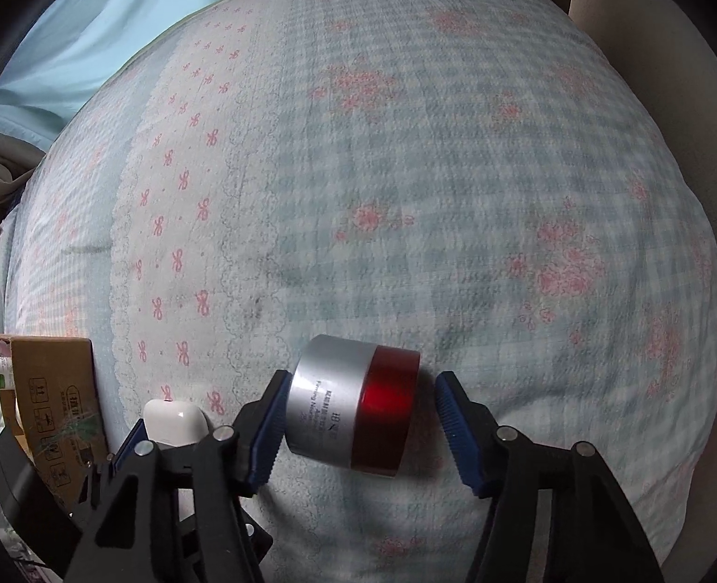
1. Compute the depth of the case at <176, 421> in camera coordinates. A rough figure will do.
Depth: 14 centimeters.
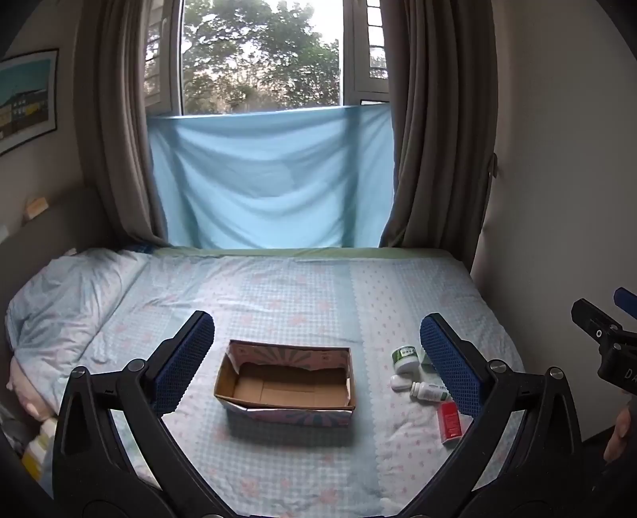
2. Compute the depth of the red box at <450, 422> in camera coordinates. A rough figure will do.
Depth: 39 centimeters.
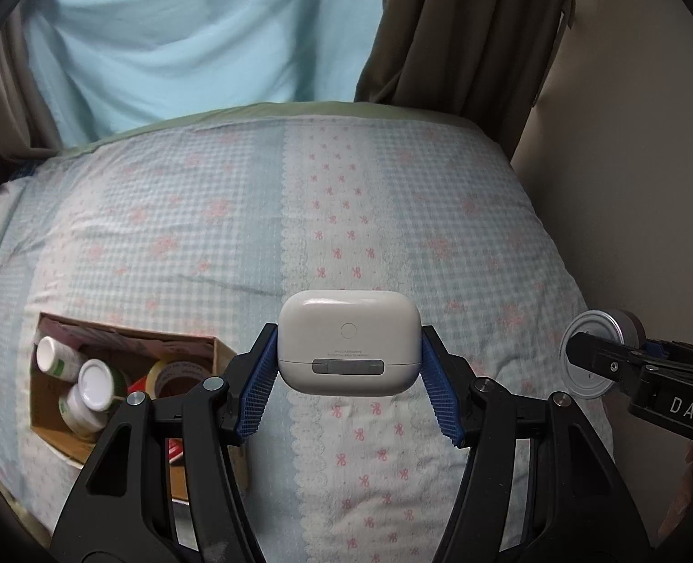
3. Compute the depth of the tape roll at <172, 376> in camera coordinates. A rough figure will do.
Depth: 26 centimeters.
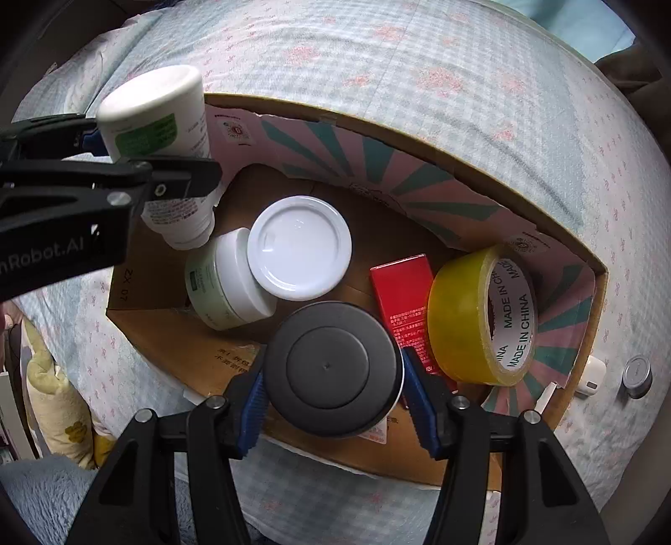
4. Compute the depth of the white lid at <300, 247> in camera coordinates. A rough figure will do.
Depth: 16 centimeters.
